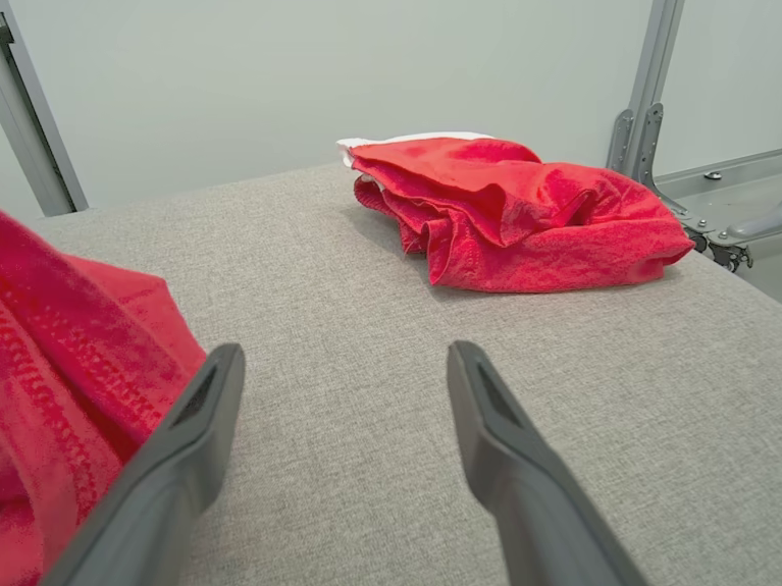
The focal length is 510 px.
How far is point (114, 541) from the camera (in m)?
0.06
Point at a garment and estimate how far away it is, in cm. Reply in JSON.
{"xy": [524, 224], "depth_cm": 26.4}
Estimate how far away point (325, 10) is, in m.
0.72
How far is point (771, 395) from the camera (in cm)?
22.3
